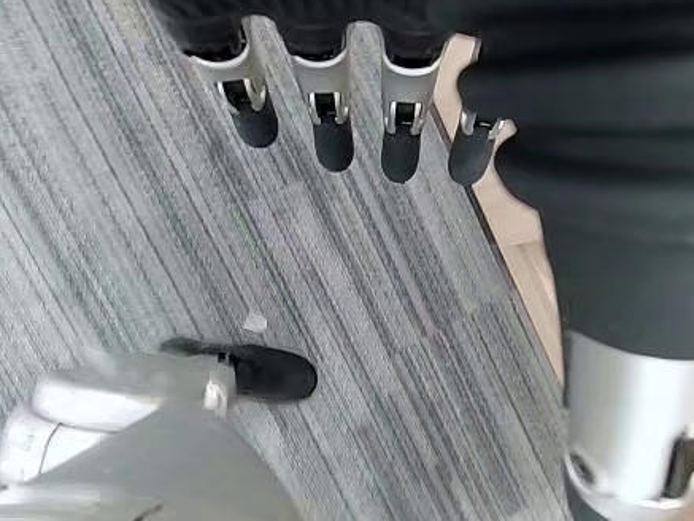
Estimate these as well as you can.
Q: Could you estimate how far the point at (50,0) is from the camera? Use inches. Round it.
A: About 23 inches
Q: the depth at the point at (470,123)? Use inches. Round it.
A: About 6 inches
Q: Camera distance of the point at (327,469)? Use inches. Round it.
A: About 24 inches
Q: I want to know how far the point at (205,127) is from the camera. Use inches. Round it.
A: About 24 inches
